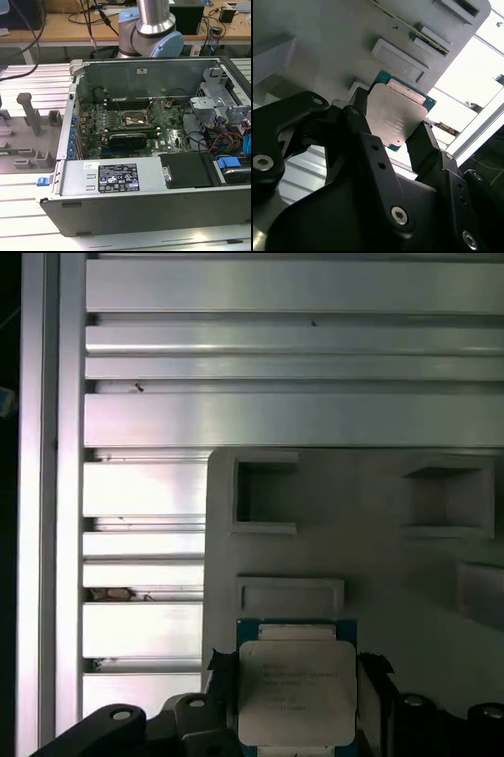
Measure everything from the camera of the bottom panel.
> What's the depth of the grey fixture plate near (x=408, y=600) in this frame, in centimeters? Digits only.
22.7
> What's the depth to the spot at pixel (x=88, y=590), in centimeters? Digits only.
24.2
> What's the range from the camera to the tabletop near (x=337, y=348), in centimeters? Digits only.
24.3
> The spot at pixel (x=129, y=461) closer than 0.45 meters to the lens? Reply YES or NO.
YES
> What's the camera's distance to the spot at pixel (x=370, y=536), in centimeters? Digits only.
22.9
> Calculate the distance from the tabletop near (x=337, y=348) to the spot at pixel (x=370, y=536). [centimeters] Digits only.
11.2
